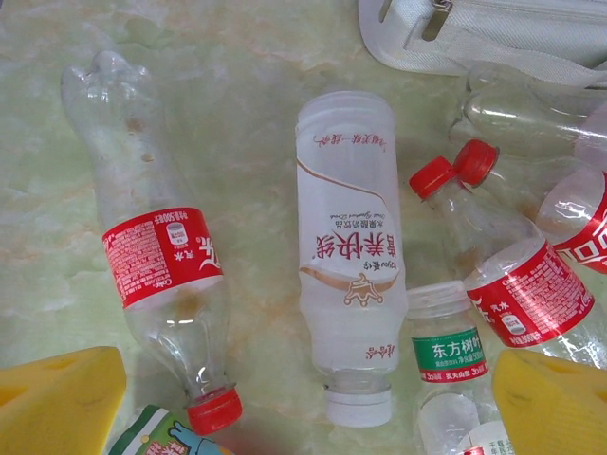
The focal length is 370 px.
Query: Out of the red-labelled bottle @ (162, 257) and the point at (308, 361), which is closer in?
Result: The red-labelled bottle @ (162, 257)
Query: How far away does the white-labelled bottle @ (346, 257) sit from the point where this was shot?
Result: 20.8 centimetres
Query: For this image, determine the depth of the point at (430, 138).
Result: 30.1 centimetres
Query: Of the point at (121, 416) and the point at (273, 101), which sits deeper in the scene?
Result: The point at (273, 101)
Query: the depth at the point at (397, 225)?
Result: 22.6 centimetres
Query: Depth of the point at (400, 159) from the viewer?
Result: 29.5 centimetres
Query: how far away is the point at (187, 47) from the camera in this shot
Result: 30.3 centimetres
